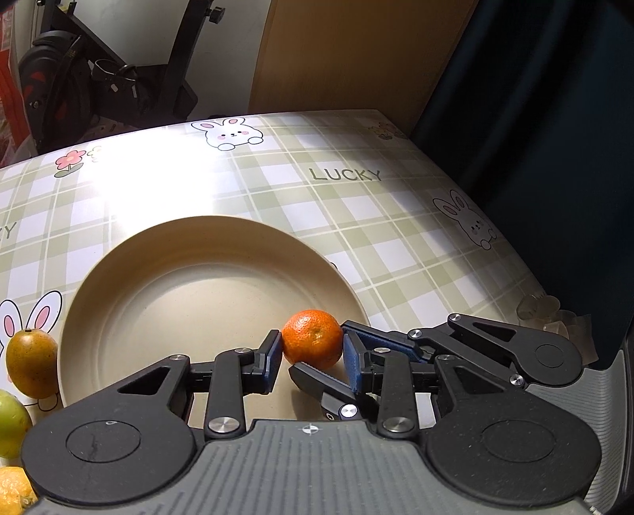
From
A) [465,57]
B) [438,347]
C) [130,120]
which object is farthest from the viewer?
[130,120]

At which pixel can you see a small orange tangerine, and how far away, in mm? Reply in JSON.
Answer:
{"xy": [312, 336], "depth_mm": 147}

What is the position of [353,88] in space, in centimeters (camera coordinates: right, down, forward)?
(7.4, -31.5, 45.0)

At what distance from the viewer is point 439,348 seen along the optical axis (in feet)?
0.459

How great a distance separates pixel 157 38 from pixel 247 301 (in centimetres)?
120.0

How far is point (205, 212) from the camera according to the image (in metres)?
0.240

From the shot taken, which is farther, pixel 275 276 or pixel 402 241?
pixel 402 241

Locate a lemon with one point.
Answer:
[12, 487]

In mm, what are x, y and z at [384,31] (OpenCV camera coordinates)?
(119, -381, 354)

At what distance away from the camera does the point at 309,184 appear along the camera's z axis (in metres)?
0.293

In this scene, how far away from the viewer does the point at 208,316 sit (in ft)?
0.606

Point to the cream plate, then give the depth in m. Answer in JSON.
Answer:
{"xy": [190, 292], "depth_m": 0.190}

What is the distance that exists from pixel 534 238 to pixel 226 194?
396 millimetres

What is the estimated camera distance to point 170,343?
0.549ft

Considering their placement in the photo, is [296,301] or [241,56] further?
[241,56]

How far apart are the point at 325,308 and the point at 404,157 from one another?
283 mm

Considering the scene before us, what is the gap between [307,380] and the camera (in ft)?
0.444

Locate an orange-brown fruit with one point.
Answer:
(29, 364)

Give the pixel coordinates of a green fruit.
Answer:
[9,419]

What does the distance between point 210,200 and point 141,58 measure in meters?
1.105

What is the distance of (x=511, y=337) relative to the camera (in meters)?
0.133

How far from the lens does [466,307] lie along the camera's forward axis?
0.824ft
